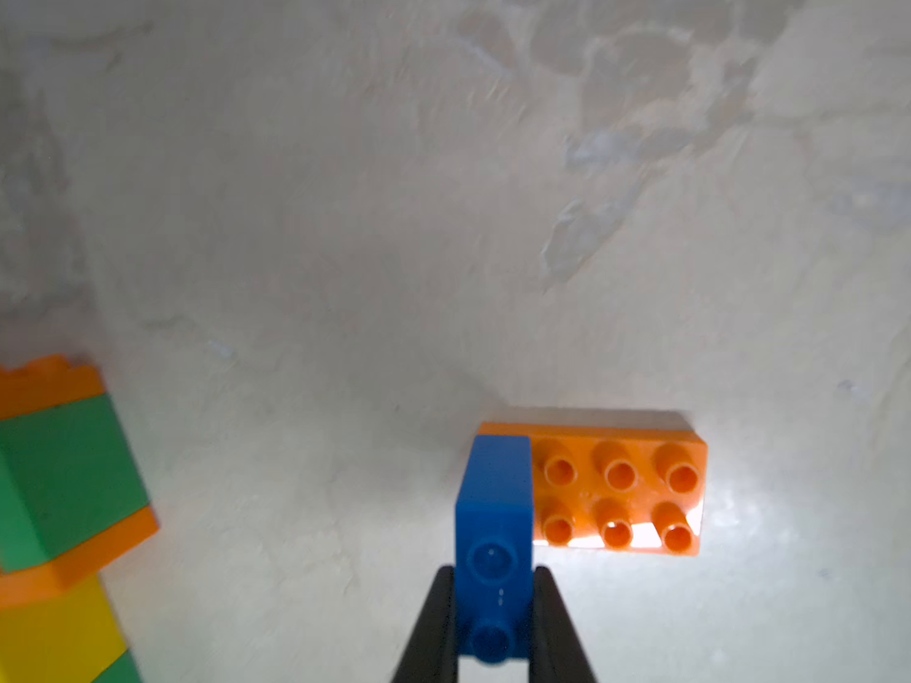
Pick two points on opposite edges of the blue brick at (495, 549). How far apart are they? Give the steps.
Actual span: about 1.6 cm
Endpoints: (456, 549), (532, 549)
Span in pixels = 532 - 456 = 76 px
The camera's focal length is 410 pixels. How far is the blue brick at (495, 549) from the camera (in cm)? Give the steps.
Distance from the camera = focal length * actual span / span in pixels = 410 * 1.6 / 76 = 8.6 cm
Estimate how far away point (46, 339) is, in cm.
13.2
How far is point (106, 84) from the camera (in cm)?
11.7
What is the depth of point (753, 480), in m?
0.115
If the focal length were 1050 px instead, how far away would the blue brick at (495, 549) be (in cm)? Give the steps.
Distance from the camera = focal length * actual span / span in pixels = 1050 * 1.6 / 76 = 22.1 cm
